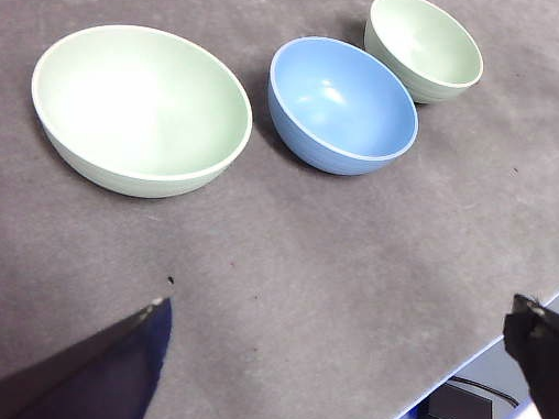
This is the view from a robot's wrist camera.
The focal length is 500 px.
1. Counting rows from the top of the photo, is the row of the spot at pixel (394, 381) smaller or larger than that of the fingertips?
larger
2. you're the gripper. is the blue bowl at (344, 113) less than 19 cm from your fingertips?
nope
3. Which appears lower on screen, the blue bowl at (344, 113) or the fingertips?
the fingertips
